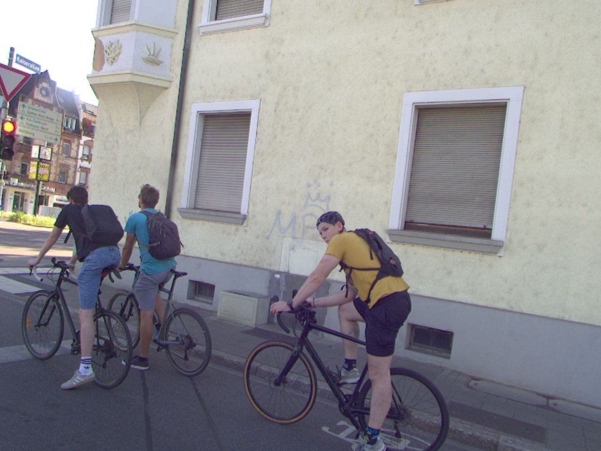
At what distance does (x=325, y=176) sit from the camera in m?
7.48

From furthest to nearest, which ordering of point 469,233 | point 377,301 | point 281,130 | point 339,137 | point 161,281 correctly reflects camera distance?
point 281,130 → point 339,137 → point 469,233 → point 161,281 → point 377,301

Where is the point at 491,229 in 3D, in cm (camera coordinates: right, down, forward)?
(251, 5, 645)

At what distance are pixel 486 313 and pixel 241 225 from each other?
405 cm

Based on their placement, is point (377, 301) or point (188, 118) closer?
point (377, 301)

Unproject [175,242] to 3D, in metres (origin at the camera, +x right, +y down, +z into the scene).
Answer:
(-1.30, 0.17, 4.90)

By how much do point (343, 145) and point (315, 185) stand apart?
74cm

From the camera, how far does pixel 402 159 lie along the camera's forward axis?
690cm

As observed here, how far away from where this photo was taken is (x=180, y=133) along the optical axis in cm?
895

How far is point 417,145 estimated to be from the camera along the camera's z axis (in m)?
6.97

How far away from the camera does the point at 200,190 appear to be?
8.84 m

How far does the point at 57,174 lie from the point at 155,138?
61228mm

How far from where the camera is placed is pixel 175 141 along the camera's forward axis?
8.87 meters

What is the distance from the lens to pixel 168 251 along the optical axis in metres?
4.84

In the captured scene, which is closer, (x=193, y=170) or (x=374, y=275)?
(x=374, y=275)

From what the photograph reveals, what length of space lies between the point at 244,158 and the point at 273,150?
28.4 inches

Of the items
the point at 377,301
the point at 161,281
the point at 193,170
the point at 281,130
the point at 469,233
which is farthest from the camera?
the point at 193,170

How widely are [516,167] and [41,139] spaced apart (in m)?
9.70

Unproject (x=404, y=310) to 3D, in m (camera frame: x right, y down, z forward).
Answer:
(0.76, 0.60, 3.51)

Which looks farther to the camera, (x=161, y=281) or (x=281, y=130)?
(x=281, y=130)

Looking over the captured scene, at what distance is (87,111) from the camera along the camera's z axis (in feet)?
240

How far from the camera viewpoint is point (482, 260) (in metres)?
6.32

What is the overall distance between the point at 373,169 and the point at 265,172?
1.89 m
